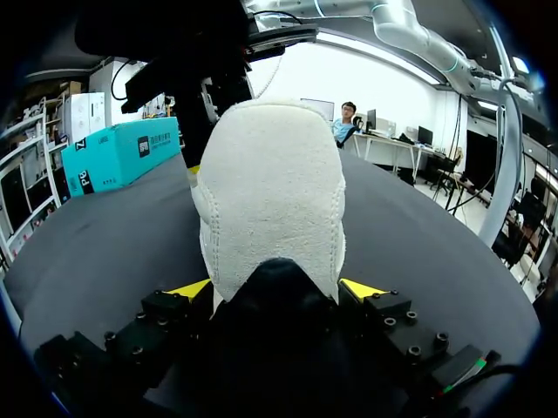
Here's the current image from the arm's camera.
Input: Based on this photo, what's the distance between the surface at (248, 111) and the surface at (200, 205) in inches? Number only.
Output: 1.8
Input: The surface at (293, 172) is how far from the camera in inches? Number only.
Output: 2.7
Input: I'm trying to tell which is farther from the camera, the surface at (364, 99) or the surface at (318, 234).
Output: surface at (364, 99)
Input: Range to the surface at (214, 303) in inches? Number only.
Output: 3.7
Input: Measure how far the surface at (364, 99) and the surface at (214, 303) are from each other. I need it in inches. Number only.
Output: 152.3
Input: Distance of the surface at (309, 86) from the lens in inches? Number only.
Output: 101.9
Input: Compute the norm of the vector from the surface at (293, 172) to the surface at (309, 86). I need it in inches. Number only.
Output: 132.6
